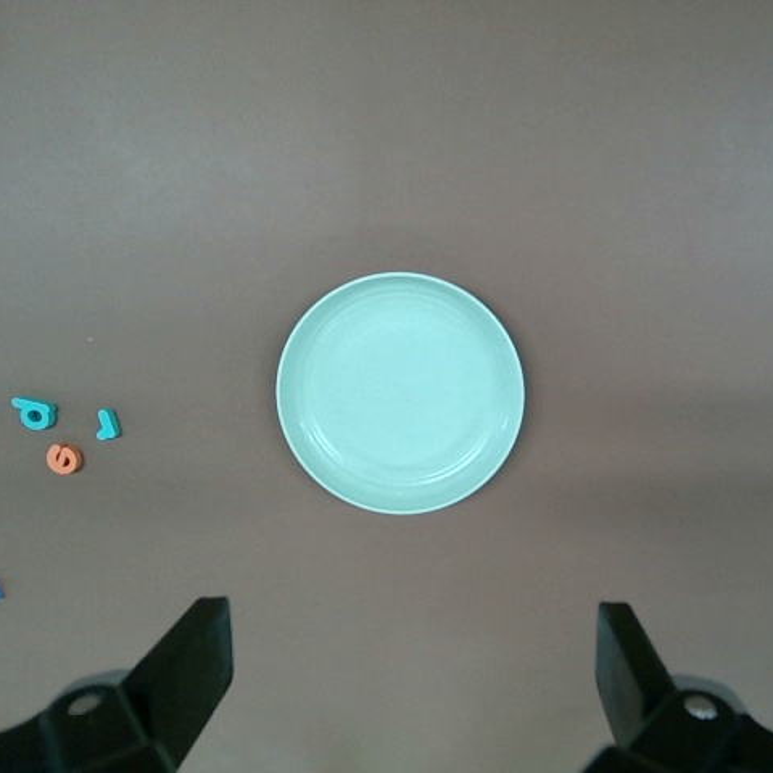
Hey, how wide's the blue plate at pixel (401, 387)? No need to be exact. Spell it out.
Answer:
twenty centimetres
